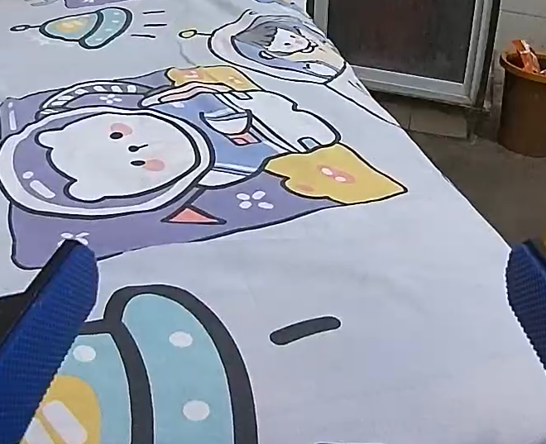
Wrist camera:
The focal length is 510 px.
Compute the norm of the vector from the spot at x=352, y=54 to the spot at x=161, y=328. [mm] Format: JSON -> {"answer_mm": 1372}
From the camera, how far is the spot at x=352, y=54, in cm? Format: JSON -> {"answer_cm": 145.0}
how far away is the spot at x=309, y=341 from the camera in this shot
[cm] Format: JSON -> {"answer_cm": 22.0}
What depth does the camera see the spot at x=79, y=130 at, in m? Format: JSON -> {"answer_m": 0.384}
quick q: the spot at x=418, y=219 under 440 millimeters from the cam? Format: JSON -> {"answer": true}
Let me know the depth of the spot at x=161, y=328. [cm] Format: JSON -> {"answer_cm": 22.4}
